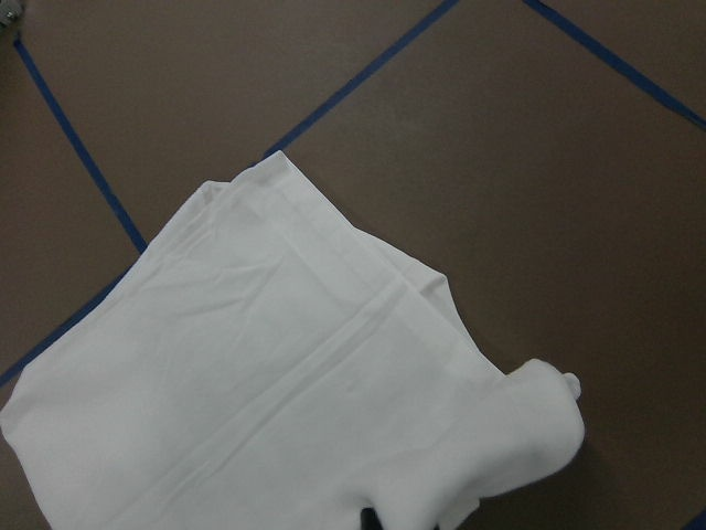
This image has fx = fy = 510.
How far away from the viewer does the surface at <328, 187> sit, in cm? About 42.4 centimetres.
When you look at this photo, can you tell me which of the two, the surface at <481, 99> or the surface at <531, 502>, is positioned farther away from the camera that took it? The surface at <481, 99>.
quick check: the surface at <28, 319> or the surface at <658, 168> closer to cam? The surface at <658, 168>.
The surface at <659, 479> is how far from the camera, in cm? About 30.6 centimetres.
